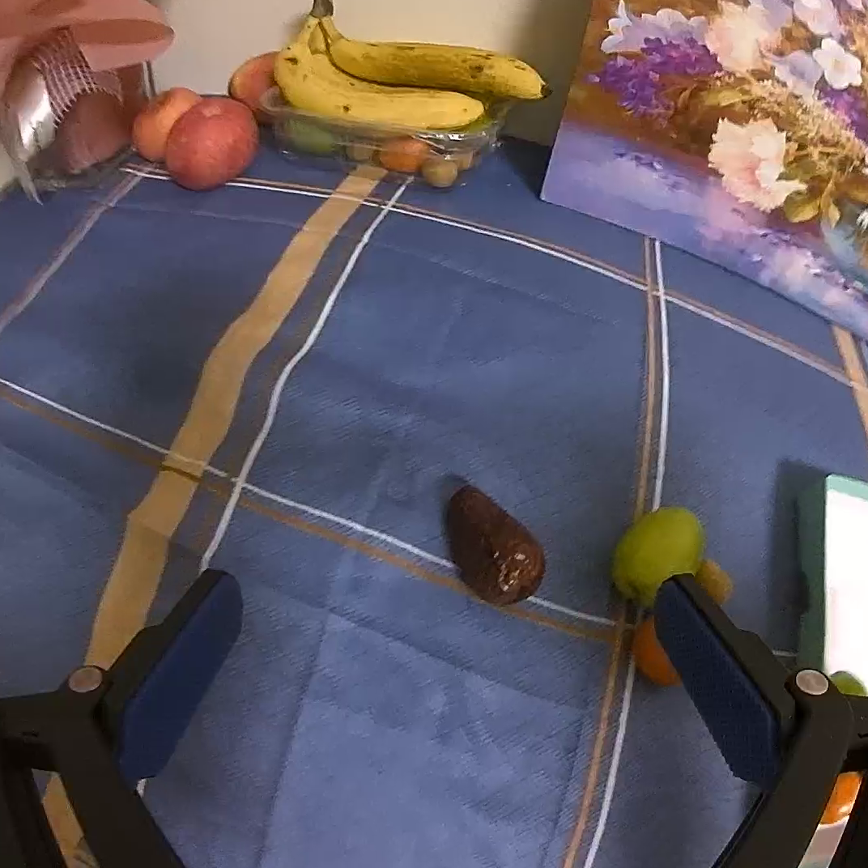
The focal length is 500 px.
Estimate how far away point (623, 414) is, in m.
0.260
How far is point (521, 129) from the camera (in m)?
0.394
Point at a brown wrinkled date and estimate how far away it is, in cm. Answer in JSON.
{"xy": [496, 553], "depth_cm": 19.3}
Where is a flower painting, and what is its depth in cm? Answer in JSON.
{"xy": [802, 96], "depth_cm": 22.6}
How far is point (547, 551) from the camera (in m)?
0.220
